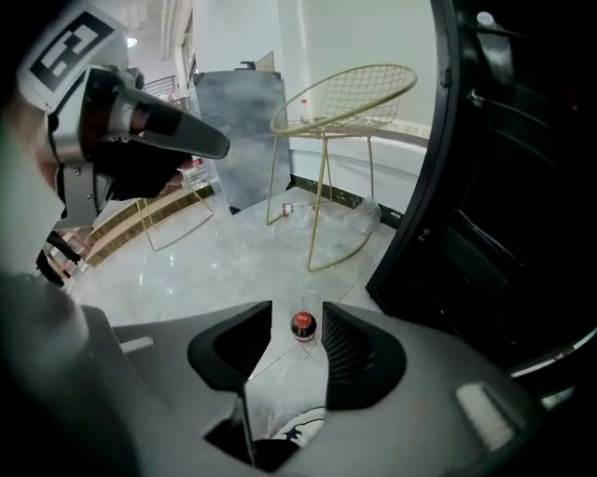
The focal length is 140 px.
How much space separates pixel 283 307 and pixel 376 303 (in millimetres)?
305

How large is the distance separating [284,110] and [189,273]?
1.03 metres

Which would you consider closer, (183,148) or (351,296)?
(183,148)

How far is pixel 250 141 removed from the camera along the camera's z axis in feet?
2.22

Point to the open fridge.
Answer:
(522,186)

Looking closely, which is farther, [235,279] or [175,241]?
[175,241]

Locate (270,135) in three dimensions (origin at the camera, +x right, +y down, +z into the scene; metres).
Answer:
(-0.160, -0.604, 0.735)

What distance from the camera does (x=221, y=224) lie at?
0.78m

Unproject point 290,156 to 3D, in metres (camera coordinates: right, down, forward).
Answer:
(-0.050, -0.569, 0.936)

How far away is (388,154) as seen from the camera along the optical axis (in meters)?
0.48

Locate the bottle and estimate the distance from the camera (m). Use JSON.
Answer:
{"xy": [302, 324], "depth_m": 0.253}

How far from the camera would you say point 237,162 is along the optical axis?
69.5 centimetres

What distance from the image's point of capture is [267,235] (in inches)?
26.69

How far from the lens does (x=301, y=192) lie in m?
0.99

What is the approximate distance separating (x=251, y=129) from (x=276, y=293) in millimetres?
829

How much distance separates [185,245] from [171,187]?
910 mm

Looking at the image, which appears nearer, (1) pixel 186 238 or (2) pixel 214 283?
(2) pixel 214 283

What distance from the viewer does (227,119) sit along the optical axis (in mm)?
543

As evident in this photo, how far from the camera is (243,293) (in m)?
0.46
